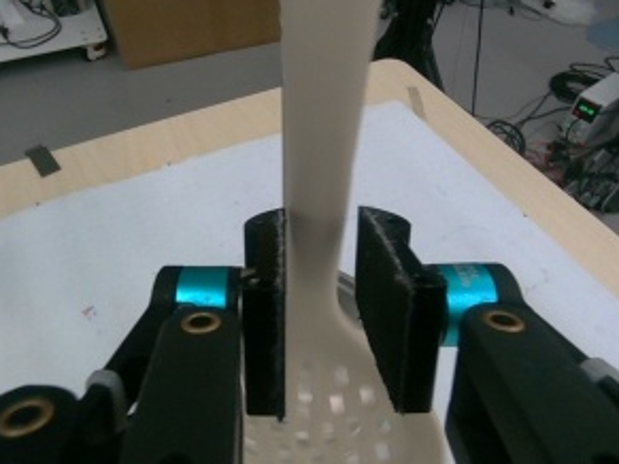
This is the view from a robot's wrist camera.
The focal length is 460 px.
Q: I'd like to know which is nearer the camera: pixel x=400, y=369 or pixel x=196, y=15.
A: pixel x=400, y=369
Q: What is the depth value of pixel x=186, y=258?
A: 368 mm
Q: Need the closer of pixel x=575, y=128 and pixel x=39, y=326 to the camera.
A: pixel x=39, y=326
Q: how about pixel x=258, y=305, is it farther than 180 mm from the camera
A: nope
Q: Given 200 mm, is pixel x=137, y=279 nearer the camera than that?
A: nope
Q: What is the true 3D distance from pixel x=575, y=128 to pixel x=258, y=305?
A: 1695 mm
